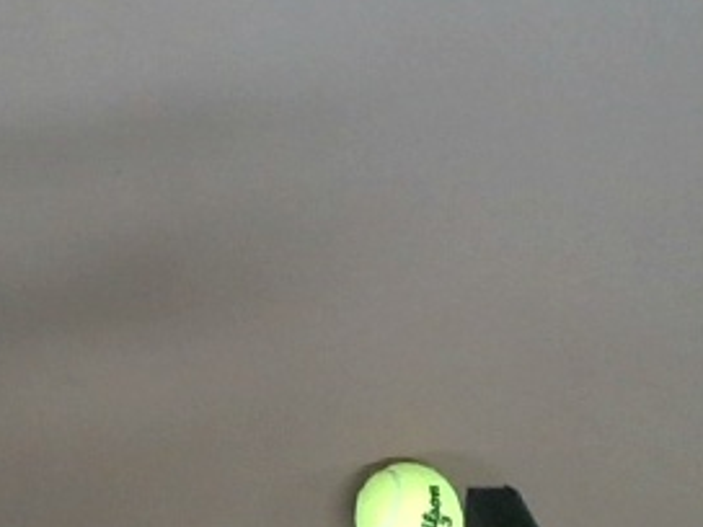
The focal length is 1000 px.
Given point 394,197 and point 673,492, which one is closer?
point 394,197

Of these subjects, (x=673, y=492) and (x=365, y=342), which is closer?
(x=365, y=342)

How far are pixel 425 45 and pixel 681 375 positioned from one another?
0.276m

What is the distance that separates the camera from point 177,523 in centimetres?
69.6

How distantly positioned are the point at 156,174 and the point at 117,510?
0.236 metres

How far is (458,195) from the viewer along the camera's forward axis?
2.102ft

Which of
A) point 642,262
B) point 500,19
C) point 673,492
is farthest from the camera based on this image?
point 673,492

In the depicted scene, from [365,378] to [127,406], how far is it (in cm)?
15.8

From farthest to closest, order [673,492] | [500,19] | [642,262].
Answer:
[673,492] > [642,262] > [500,19]

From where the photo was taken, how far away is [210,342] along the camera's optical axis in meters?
0.658

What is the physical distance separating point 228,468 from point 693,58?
0.398 meters

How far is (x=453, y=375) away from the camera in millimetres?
678

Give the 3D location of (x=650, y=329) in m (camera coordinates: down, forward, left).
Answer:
(0.040, 0.679, -0.190)

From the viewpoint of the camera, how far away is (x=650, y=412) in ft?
2.283

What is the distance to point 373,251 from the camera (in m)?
0.648

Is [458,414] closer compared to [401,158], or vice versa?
[401,158]

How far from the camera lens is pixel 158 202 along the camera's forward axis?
627mm

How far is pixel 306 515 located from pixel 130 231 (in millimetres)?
229

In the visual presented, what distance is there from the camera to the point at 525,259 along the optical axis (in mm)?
657

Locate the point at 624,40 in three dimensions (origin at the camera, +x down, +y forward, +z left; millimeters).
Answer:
(-137, 620, -165)

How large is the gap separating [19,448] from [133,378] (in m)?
0.093

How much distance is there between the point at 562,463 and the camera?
2.306 feet

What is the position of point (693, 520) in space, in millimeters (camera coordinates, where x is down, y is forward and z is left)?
(169, 722, -226)
